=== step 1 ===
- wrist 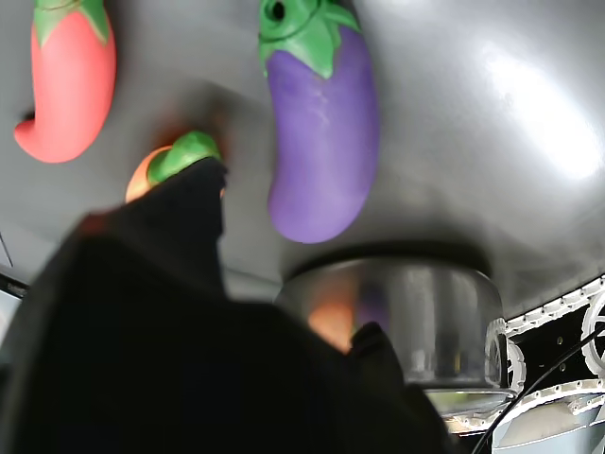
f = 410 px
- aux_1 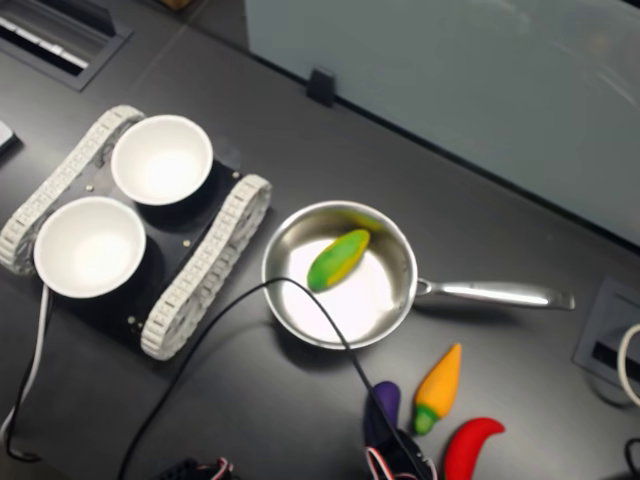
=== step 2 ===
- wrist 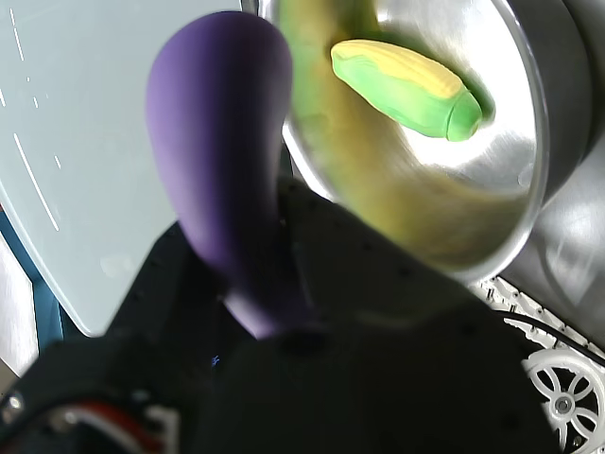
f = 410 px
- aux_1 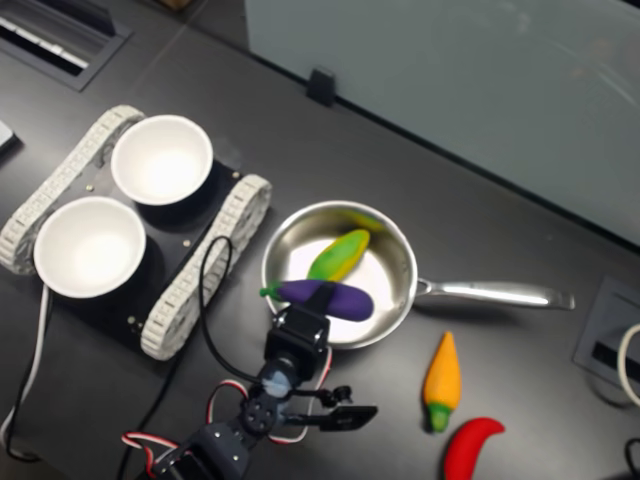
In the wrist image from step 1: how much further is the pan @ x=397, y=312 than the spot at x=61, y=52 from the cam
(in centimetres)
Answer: 11.9 centimeters
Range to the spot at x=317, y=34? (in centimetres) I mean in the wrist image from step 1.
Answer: 11.6 centimeters
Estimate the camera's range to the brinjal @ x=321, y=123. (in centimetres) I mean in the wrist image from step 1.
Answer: 13.9 centimeters
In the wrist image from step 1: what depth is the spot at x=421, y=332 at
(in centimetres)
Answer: 22.4 centimeters
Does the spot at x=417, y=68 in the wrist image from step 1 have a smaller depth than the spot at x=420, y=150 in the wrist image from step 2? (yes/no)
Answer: yes
